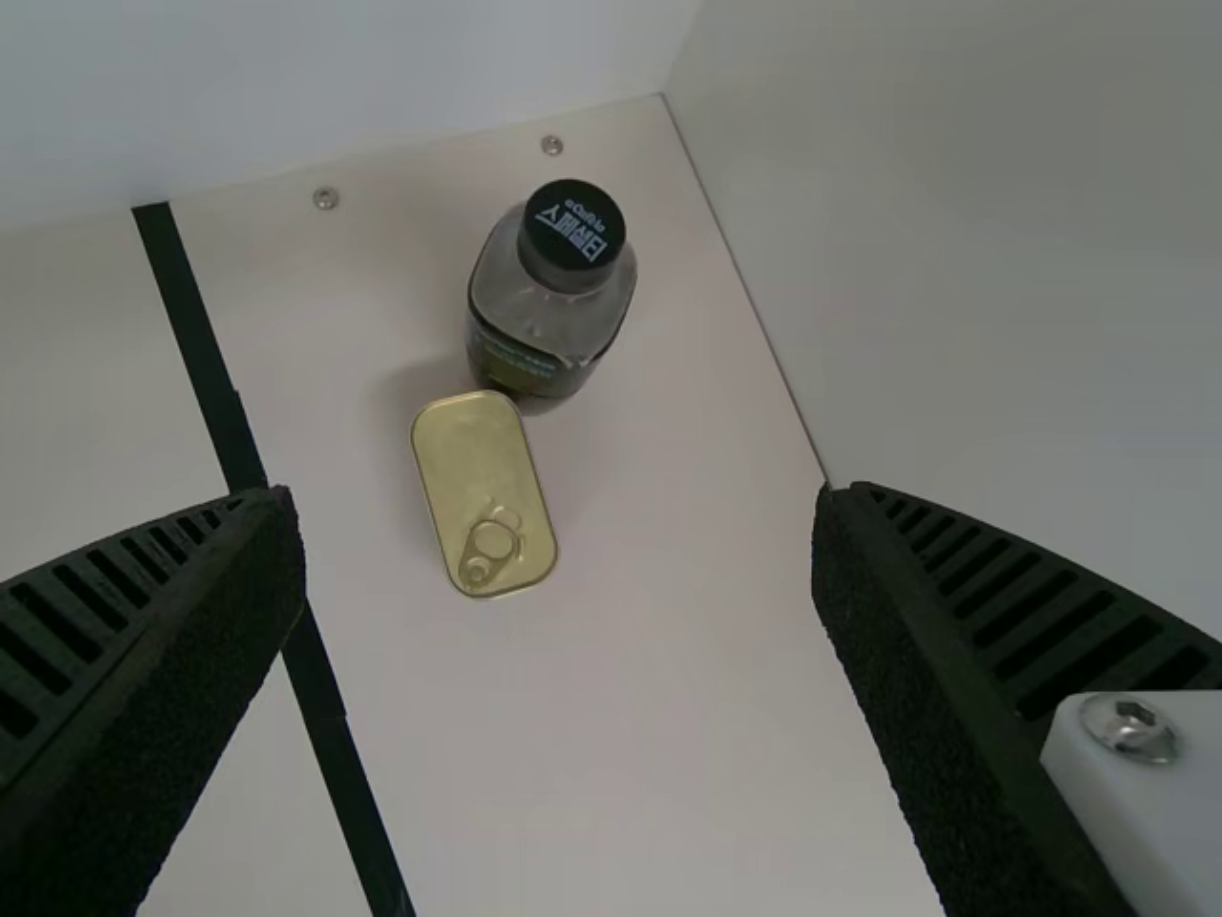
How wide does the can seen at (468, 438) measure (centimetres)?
5.3 centimetres

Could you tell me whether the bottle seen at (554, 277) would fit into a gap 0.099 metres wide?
Yes

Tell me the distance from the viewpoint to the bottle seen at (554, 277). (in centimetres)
27.9 centimetres

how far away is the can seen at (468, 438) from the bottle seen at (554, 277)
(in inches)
4.6 inches

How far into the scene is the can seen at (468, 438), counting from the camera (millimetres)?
368 millimetres

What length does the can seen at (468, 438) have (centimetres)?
9.8 centimetres

